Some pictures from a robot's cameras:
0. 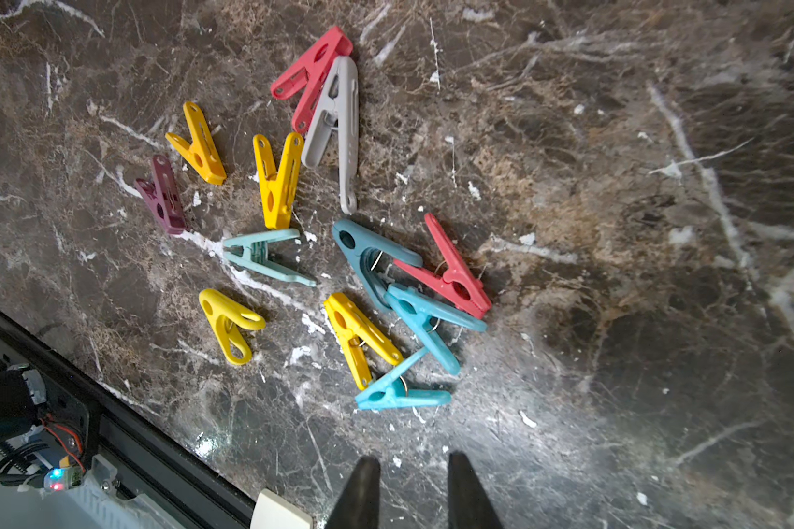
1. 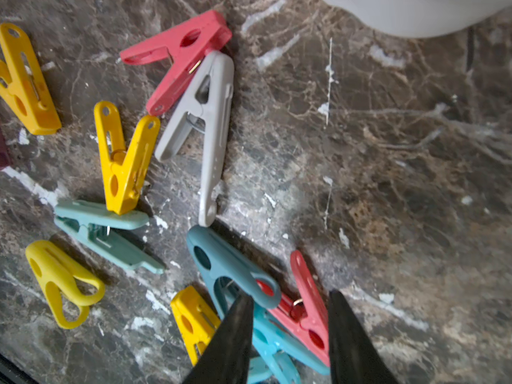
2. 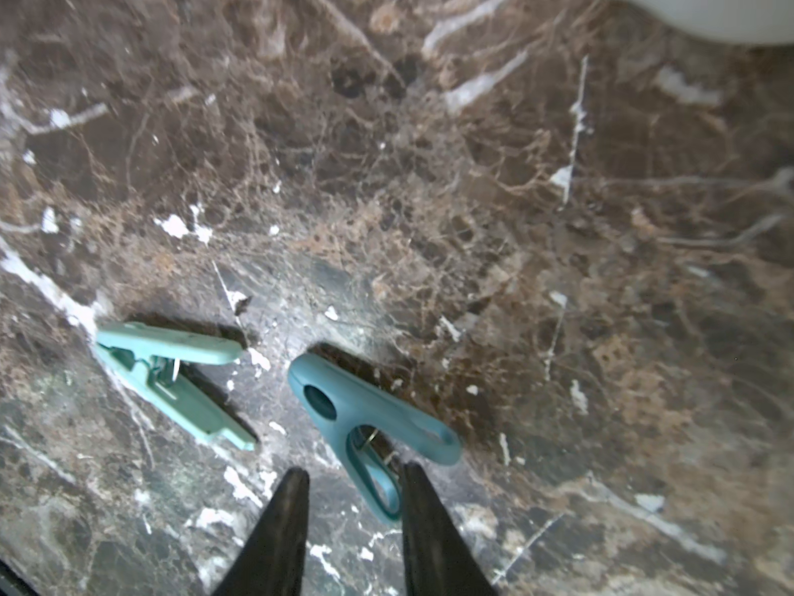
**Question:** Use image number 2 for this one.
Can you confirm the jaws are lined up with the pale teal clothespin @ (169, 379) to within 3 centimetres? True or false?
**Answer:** false

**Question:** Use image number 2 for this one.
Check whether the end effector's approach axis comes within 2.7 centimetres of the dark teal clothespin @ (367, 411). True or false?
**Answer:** true

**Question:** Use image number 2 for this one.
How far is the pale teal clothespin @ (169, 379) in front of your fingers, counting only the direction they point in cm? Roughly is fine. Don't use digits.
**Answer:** four centimetres

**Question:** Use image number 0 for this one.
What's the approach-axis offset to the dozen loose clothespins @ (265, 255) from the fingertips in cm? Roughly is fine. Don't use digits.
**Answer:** fourteen centimetres

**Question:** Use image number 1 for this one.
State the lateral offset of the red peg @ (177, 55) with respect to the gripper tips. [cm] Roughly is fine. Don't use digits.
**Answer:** five centimetres left

